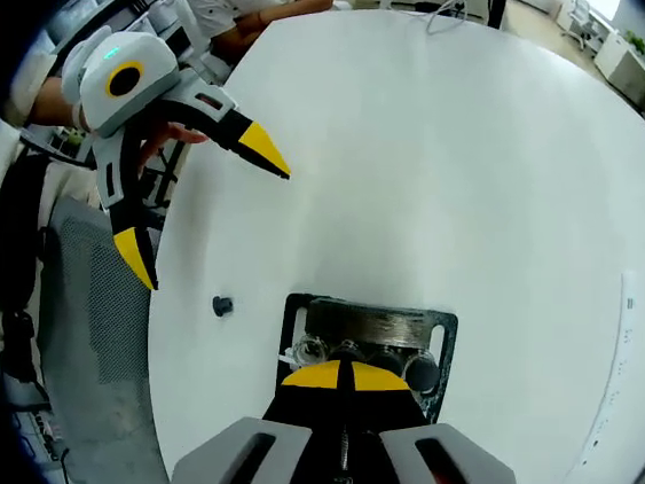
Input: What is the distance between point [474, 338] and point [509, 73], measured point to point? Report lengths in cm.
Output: Best guess: 35.6 centimetres.
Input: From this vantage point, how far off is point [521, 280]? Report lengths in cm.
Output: The depth is 15.3 centimetres.
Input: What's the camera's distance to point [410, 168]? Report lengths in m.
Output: Point [410, 168] sits about 0.200 metres away.
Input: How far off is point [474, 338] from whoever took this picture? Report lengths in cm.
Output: The depth is 15.3 centimetres.
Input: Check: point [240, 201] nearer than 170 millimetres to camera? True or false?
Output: false
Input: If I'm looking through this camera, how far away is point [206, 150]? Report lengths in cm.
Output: Approximately 26.2 centimetres.
